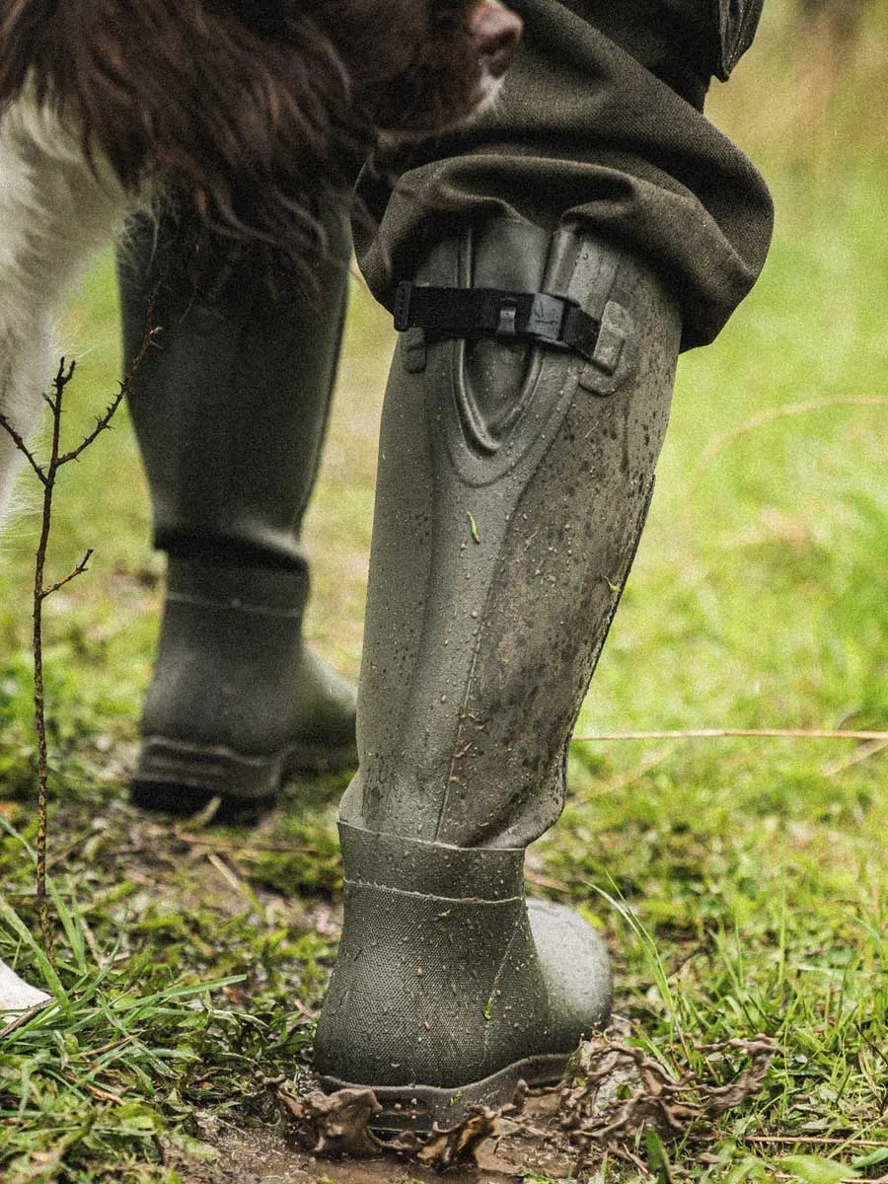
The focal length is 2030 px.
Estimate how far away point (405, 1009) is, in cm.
87.1
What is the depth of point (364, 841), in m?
0.892
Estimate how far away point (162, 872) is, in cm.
113.1
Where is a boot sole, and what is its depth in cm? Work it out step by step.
Pixel: (451, 1100)
Edges: (328, 1093), (562, 1073)
Apparent size = sqrt((562 - 328)**2 + (1093 - 1073)**2) = 235 px
True size ~ 10.0 cm
Distance = focal length * true size / apparent size = 2030 * 10.0 / 235 = 86.4 cm
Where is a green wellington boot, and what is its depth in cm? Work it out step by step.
Pixel: (485, 661)
Edges: (421, 1123), (543, 235)
Apparent size = sqrt((543 - 421)**2 + (1123 - 235)**2) = 896 px
True size ~ 38.8 cm
Distance = focal length * true size / apparent size = 2030 * 38.8 / 896 = 87.9 cm
